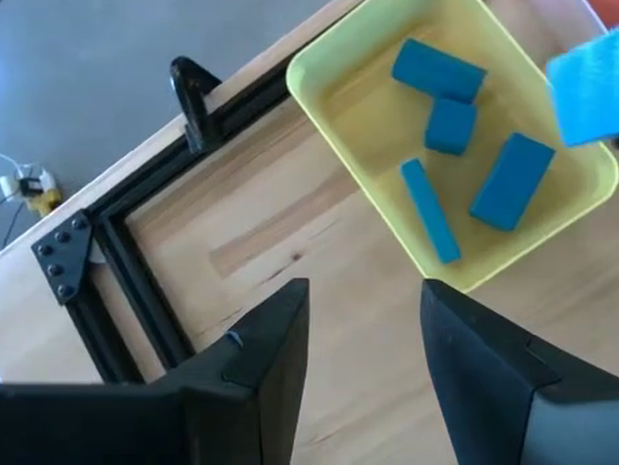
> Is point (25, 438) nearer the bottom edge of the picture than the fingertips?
Yes.
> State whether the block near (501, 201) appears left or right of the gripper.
Going by the photo, right.
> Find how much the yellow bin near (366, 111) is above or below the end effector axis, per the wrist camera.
About 2.2cm up.
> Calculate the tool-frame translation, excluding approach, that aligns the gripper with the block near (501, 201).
The alignment correction needed for the block near (501, 201) in gripper coordinates is 10.0cm to the right and 2.7cm down.
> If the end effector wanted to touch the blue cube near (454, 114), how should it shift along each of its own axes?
7.1cm to the right, 2.5cm up and 20.7cm forward in the hand's frame.
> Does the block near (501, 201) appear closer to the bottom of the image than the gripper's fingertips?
No.
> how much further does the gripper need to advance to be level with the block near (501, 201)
About 17.8cm along the axis.
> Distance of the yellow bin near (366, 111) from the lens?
33.4cm.
